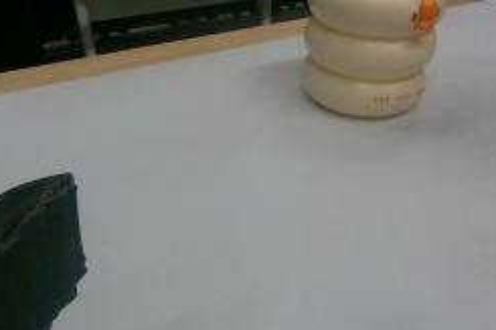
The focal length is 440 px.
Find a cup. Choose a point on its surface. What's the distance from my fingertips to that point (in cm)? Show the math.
Where the fingertips would meet: at (292, 205), depth ≈ 11.4 cm
Cup: at (379, 1), depth ≈ 29.4 cm
Ahead = object depth - fingertip depth = 29.4 - 11.4 = 18.0 cm
Right of the fingertips ≈ 7.4 cm
Down from the fingertips ≈ -12.5 cm
Distance = √(ahead² + right² + down²) = √(18.0² + 7.4² + (-12.5)²) = 23.1 cm
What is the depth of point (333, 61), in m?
0.328
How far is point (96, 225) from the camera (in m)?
0.253
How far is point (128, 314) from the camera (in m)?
0.207
